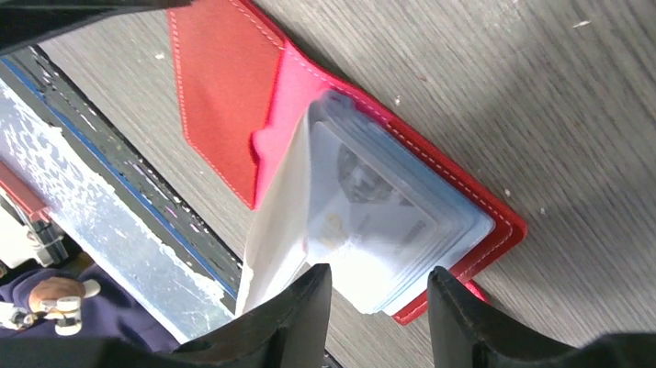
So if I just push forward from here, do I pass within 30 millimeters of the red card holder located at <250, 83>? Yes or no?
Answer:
No
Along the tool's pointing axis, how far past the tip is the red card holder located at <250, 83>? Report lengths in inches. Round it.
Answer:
About 2 inches
